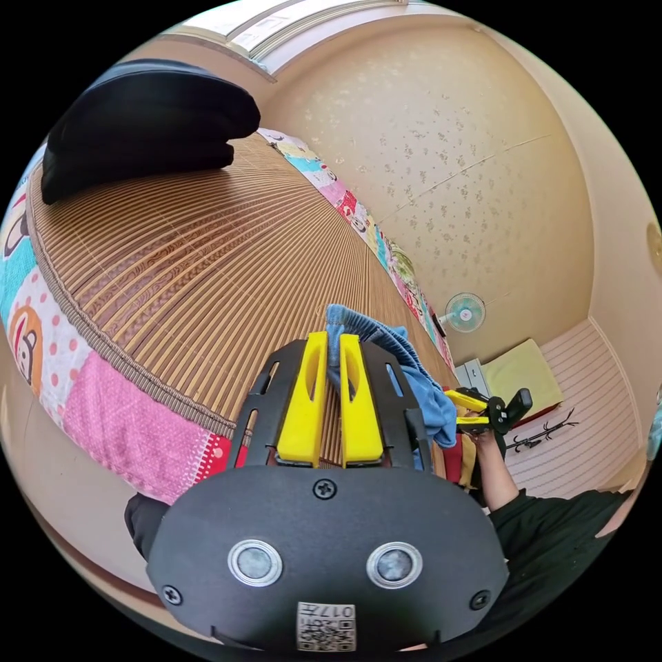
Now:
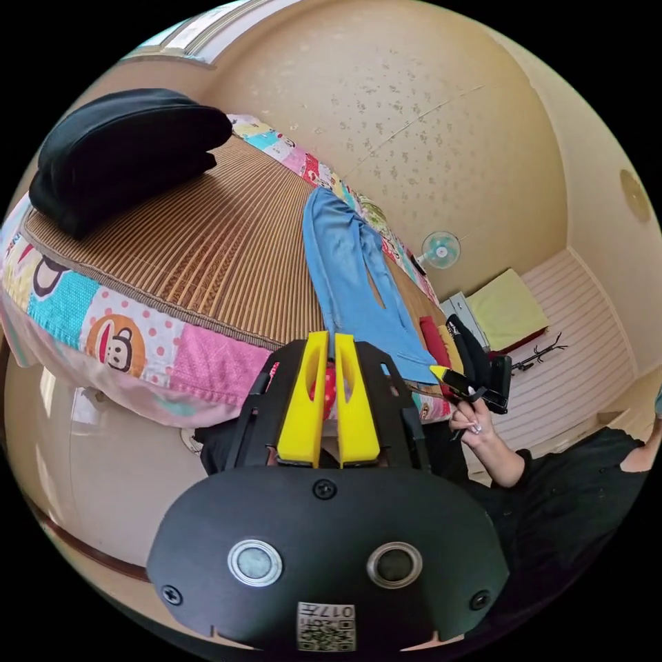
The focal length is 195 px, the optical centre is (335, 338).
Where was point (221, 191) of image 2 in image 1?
[230, 191]
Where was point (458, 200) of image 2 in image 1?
[490, 262]
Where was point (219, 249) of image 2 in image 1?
[190, 254]
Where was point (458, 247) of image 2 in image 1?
[482, 312]
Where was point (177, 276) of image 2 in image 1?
[111, 278]
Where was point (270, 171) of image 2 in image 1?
[302, 192]
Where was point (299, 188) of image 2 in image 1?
[329, 217]
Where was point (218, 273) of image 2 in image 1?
[169, 286]
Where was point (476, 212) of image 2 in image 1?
[505, 276]
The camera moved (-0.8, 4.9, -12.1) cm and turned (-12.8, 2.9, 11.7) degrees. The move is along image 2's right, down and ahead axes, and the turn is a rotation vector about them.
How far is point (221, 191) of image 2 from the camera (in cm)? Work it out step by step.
In image 1: (230, 191)
Lens distortion: too large to triangulate
Depth by eye ≈ 32.1 cm
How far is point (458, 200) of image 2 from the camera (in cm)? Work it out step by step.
In image 1: (490, 262)
Lens distortion: too large to triangulate
Depth by eye ≈ 139.0 cm
